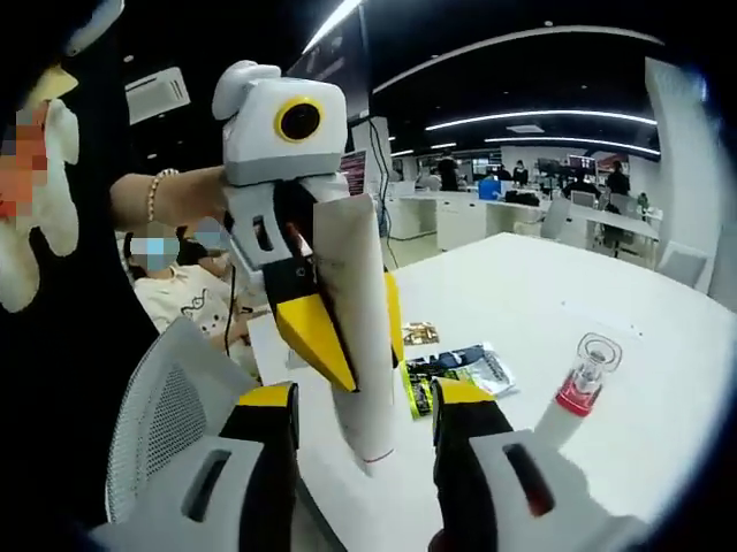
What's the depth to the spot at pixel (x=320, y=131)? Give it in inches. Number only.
5

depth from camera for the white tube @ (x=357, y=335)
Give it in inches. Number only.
4

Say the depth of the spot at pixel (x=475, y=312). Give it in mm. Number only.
480

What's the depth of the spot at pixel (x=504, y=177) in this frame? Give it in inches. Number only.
179

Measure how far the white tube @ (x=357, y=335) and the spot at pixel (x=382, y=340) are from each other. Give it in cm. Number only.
1

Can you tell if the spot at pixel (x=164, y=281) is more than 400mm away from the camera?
yes

